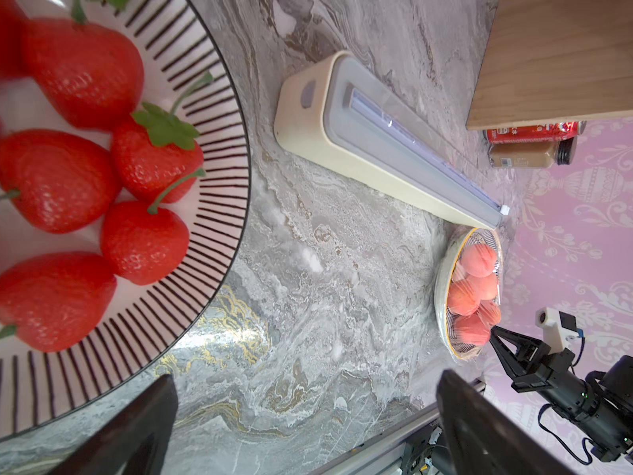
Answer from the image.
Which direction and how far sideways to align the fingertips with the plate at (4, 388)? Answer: 12.6 cm left
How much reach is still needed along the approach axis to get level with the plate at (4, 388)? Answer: ~0.9 cm
